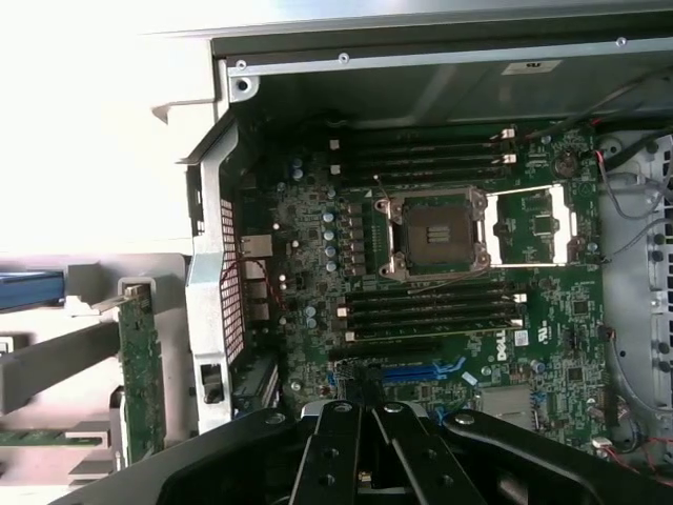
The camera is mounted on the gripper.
Need depth of the gpu at (139,368) from the camera. I need it in inches. Number only.
Answer: 12.1
Estimate the distance from the camera to the motherboard at (314,264). I need it in inches. Number only.
Answer: 13.8
Camera-wise, the spot at pixel (646,289) or the spot at pixel (328,490), which is closer?
Answer: spot at pixel (328,490)
In this picture, how far from the camera is the spot at pixel (238,317)? I need it in inches. Number only.
Answer: 12.2
Find the distance between the spot at pixel (405,25) and the camera. I need it in inches. Number only.
Answer: 7.8
What distance separates the spot at pixel (621,75) from the camera? I need it in inches. Number only.
Answer: 10.3
Please tell me the depth of the spot at pixel (207,330) as seen from the camera. I need it in inches. Number only.
Answer: 8.0
Please tell me the depth of the spot at pixel (191,318) as seen from the camera. I need it in inches. Number only.
Answer: 8.0
